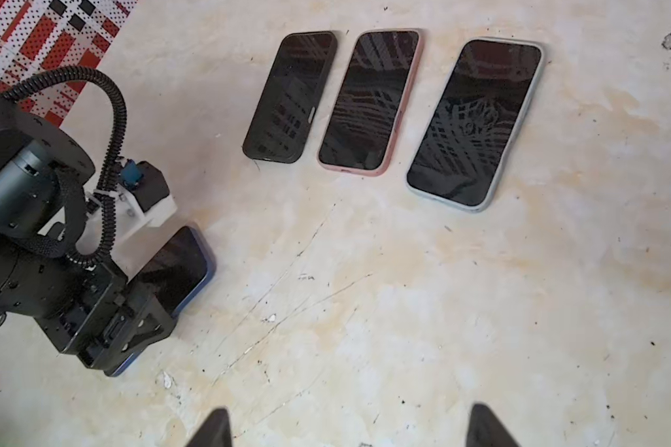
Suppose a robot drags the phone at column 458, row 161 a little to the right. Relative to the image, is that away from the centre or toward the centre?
away from the centre
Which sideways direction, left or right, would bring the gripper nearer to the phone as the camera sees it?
right
